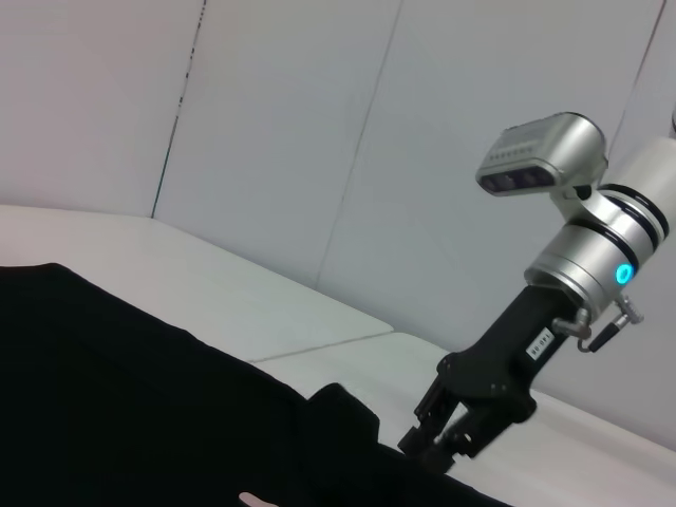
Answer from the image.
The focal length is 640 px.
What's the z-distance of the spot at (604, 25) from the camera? The estimated depth of the spot at (604, 25) from the camera is 80.8 cm.
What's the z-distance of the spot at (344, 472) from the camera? The estimated depth of the spot at (344, 472) from the camera is 47.0 cm.
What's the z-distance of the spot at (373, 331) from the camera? The estimated depth of the spot at (373, 331) from the camera is 89.6 cm.
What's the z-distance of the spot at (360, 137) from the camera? The estimated depth of the spot at (360, 137) from the camera is 97.1 cm.
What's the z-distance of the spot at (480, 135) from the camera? The estimated depth of the spot at (480, 135) from the camera is 88.7 cm.
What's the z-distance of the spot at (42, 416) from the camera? The estimated depth of the spot at (42, 416) from the camera is 44.6 cm.
